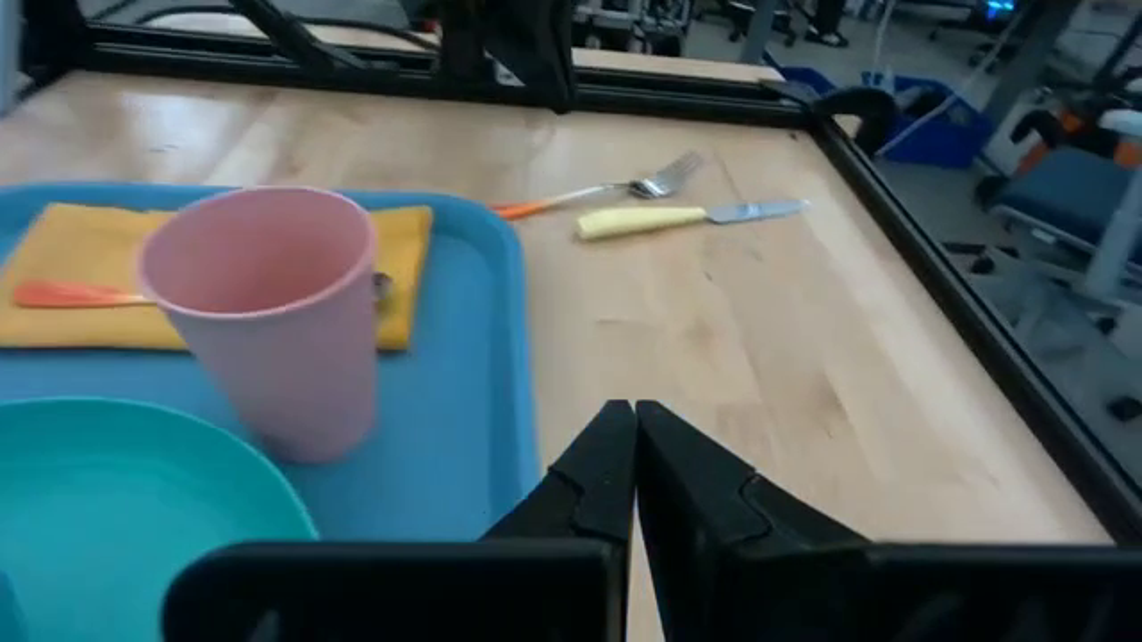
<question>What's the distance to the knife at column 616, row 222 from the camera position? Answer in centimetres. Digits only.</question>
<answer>43.6</answer>
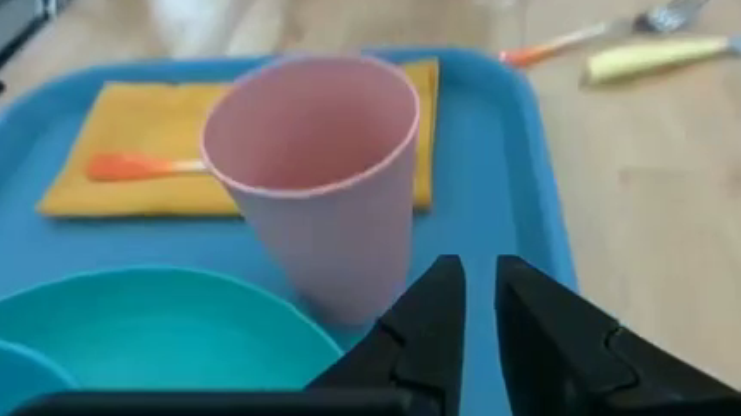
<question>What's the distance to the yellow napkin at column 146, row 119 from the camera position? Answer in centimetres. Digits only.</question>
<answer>37.0</answer>
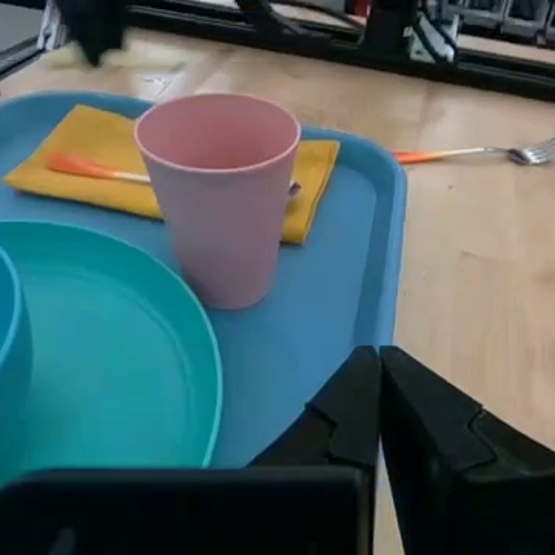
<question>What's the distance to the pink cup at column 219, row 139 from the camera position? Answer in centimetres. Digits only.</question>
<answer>29.0</answer>
